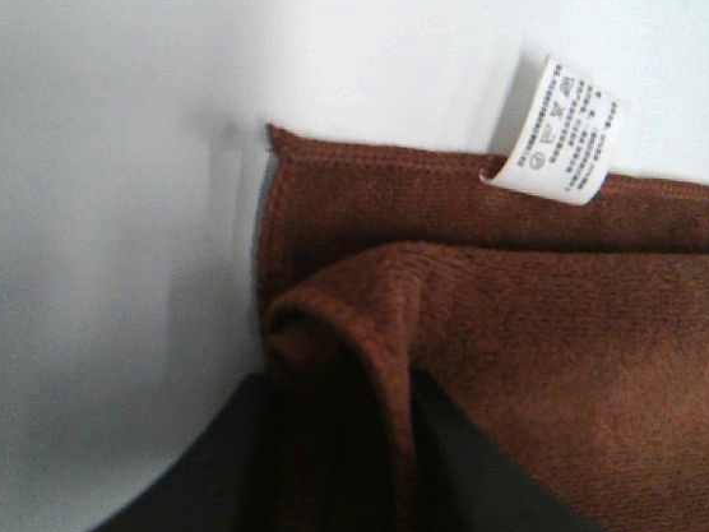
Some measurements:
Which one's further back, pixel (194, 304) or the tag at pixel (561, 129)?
The tag at pixel (561, 129), I'd say.

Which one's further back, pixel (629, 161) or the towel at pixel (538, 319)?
Pixel (629, 161), I'd say.

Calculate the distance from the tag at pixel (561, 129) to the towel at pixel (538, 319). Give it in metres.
It comes to 0.043 metres.

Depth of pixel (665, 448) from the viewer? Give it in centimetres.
Around 15.3 centimetres.

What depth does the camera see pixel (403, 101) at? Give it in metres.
Pixel (403, 101) sits about 0.137 metres away.

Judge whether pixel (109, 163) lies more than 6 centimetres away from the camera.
yes

